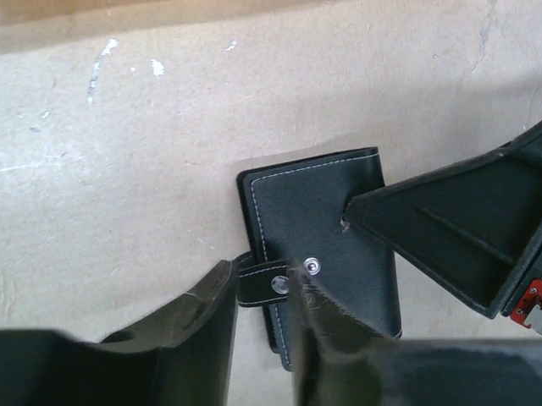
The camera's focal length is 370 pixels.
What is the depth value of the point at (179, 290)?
about 18.7 centimeters

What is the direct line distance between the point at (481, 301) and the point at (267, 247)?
about 9.5 centimeters

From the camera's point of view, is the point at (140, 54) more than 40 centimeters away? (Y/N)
N

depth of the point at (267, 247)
about 18.1 centimeters

